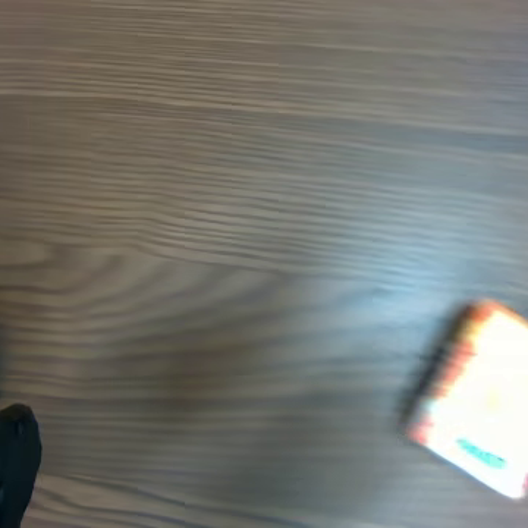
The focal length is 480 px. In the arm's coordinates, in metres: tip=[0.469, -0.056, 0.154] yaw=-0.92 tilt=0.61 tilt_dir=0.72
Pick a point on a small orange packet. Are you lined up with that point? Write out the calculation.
Small orange packet: pixel (511, 374)
Where the gripper would land if it went straight down: (291, 375)
Gap right in the picture ≈ 0.100 m
Gap up in the picture ≈ 0.004 m
Picture right, in the arm's axes = (cos(yaw), sin(yaw)) = (cos(-0.92), sin(-0.92)) = (0.606, -0.796)
Picture up, in the arm's axes = (-sin(yaw), cos(yaw)) = (0.796, 0.606)
Move = gap right × picture right + gap up × picture up = 0.100 × (0.606, -0.796) + 0.004 × (0.796, 0.606) = (0.064, -0.077) m
Target = tip + move = (0.469, -0.056) + (0.064, -0.077) = (0.533, -0.133) m
Length of the move = √(0.064² + (-0.077)²) = 0.100 m
Lined up (within 0.02 m)? 0.100 ≥ 0.02, so no
